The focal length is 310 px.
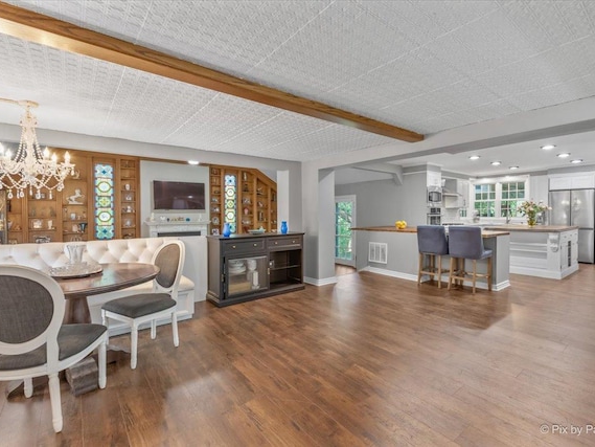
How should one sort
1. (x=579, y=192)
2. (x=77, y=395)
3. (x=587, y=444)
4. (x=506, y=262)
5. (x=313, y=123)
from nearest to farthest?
(x=587, y=444), (x=77, y=395), (x=313, y=123), (x=506, y=262), (x=579, y=192)

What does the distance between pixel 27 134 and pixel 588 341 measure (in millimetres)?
5684

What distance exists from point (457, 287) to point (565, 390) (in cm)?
302

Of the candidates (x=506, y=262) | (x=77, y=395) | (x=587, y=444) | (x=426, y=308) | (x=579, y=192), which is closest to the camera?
(x=587, y=444)

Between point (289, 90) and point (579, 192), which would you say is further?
point (579, 192)

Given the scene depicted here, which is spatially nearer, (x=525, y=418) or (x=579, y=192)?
(x=525, y=418)

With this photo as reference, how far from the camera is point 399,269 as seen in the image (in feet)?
18.9

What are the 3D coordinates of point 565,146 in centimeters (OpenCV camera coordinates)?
(437, -126, 491)

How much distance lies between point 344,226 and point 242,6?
6.88m

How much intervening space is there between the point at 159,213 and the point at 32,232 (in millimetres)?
2288

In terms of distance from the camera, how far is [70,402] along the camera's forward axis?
2021mm

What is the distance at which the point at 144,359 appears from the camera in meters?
2.58

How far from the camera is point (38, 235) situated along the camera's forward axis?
242 inches

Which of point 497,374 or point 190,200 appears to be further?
point 190,200

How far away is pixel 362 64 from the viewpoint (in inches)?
76.3

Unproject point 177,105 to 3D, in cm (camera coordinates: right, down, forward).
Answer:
(-104, -102, 266)

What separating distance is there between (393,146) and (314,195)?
1.68 meters

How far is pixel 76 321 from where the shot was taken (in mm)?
2484

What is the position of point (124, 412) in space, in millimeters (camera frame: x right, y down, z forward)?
(-1058, 1161, 1899)

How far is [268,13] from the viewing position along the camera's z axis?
4.77 ft

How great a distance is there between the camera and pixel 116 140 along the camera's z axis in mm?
3870

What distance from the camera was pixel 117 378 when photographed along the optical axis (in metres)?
2.30

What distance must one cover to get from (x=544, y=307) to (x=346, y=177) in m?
4.76
